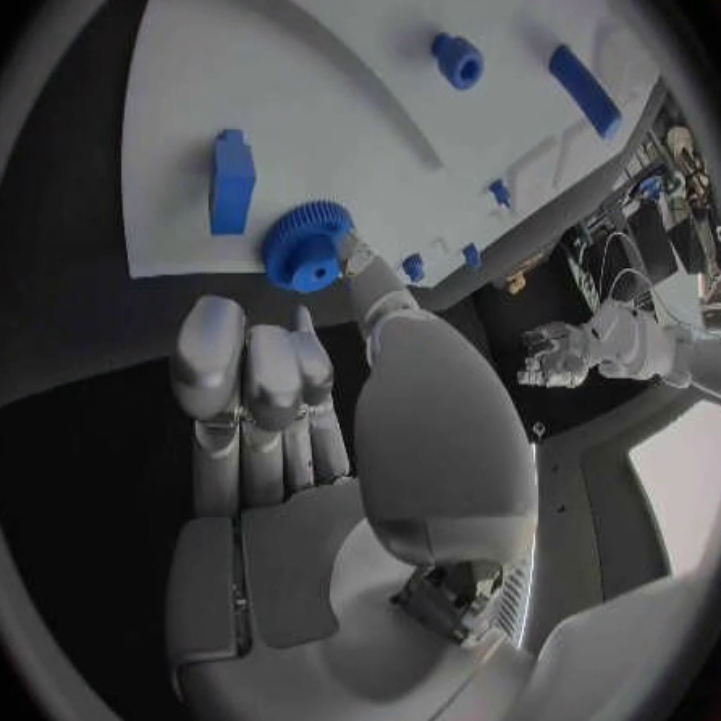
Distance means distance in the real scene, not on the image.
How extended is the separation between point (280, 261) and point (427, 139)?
9.3cm

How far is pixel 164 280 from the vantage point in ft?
0.310

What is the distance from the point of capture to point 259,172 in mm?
73

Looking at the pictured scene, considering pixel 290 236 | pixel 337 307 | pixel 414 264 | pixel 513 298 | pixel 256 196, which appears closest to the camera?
pixel 256 196

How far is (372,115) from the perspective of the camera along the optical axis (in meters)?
0.070

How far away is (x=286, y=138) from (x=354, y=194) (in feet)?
0.172

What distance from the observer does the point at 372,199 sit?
0.395 feet

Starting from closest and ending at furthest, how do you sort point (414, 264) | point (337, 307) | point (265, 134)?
point (265, 134) → point (414, 264) → point (337, 307)

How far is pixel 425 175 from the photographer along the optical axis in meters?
0.116

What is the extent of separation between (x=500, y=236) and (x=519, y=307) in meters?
2.221

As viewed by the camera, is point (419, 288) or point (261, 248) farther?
point (419, 288)

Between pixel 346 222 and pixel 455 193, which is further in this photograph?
pixel 455 193

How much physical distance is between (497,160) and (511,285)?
2087 mm

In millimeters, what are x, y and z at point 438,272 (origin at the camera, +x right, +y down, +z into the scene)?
(121, -107, 309)

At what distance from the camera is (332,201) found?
0.108 meters

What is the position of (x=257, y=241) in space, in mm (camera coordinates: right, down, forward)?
(-59, -55, 109)

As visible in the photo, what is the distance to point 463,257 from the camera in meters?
0.298

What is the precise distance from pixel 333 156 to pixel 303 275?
0.055 meters

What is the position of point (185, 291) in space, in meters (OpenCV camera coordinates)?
(-0.118, -0.037, 0.114)

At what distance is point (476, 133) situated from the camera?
0.093 metres

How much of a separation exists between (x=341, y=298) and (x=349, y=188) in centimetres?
15.7

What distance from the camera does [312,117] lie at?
62 mm

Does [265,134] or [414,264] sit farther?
[414,264]
